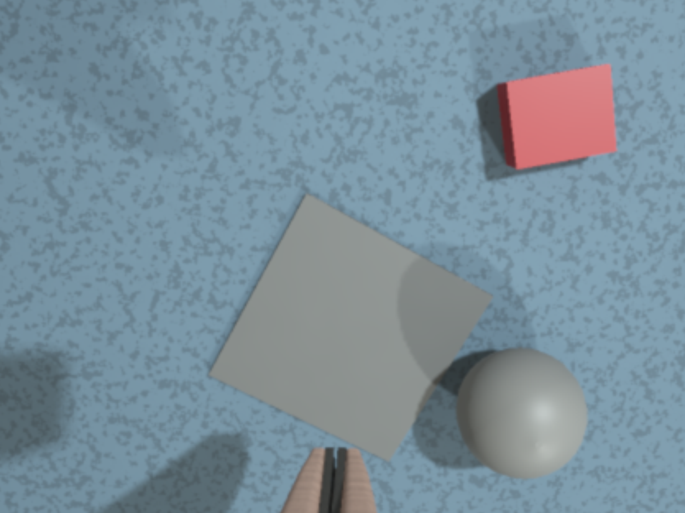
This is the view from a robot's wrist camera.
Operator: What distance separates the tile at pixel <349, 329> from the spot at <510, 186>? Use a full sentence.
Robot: As the crow flies, the tile at pixel <349, 329> to the spot at <510, 186> is 6.9 centimeters.
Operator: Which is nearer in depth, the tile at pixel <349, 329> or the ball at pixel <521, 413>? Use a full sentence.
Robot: Of the tile at pixel <349, 329> and the ball at pixel <521, 413>, the camera is closer to the ball.
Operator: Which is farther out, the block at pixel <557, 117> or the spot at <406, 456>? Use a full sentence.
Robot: Between the spot at <406, 456> and the block at pixel <557, 117>, the one that lies farther from the camera is the spot at <406, 456>.
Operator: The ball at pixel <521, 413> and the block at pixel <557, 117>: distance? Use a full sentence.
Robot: The vector from the ball at pixel <521, 413> to the block at pixel <557, 117> has a length of 8.4 centimeters.
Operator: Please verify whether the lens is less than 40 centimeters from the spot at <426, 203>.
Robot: yes
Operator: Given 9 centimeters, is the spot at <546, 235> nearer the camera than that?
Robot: no
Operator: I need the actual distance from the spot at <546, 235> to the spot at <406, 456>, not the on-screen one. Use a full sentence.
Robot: In the real scene, the spot at <546, 235> and the spot at <406, 456> are separated by 9.0 centimeters, point to point.
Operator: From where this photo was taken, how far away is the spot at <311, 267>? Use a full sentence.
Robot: From the viewpoint of this photo, the spot at <311, 267> is 20.1 centimeters away.
